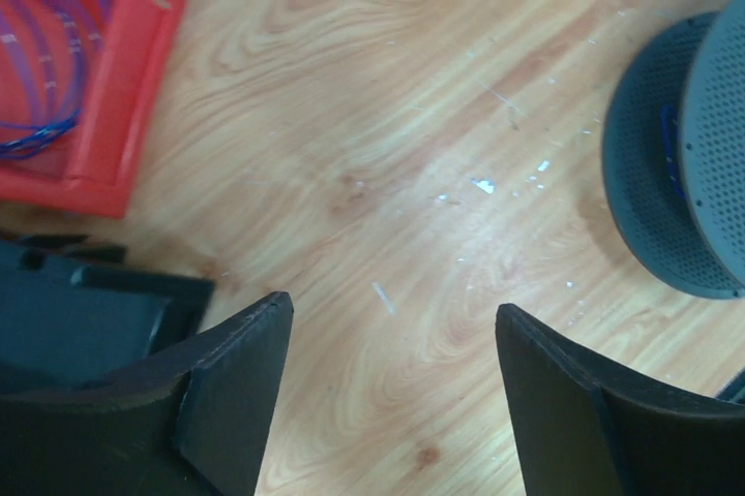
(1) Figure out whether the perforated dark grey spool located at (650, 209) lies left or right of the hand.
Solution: right
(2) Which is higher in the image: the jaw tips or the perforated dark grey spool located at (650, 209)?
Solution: the perforated dark grey spool located at (650, 209)
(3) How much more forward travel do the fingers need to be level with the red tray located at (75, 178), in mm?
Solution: 65 millimetres
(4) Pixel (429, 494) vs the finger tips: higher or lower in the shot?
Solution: lower
